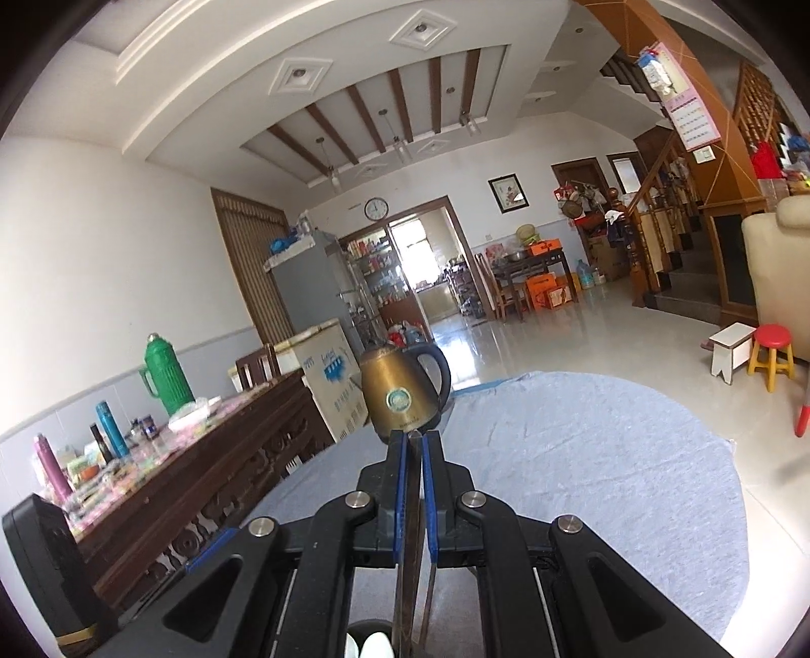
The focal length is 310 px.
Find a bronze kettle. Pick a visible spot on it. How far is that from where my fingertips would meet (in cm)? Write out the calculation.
Where the fingertips would meet: at (412, 442), depth ≈ 12.9 cm
Bronze kettle: at (400, 396), depth ≈ 63.4 cm
Forward = object depth - fingertip depth = 63.4 - 12.9 = 50.5 cm
Right of the fingertips ≈ -2.1 cm
Down from the fingertips ≈ 4.6 cm
Distance = √(forward² + right² + down²) = √(50.5² + (-2.1)² + 4.6²) = 50.8 cm
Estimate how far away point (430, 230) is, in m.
4.428
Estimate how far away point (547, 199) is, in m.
3.944
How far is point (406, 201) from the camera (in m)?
4.165
